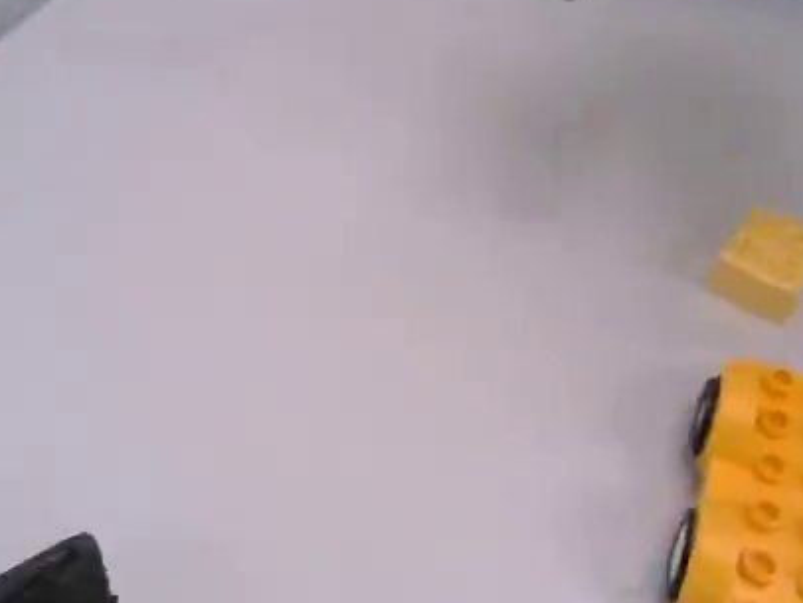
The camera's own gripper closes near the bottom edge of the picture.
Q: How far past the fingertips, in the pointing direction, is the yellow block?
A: 19.4 centimeters
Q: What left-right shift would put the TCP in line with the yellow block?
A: right by 10.7 centimeters
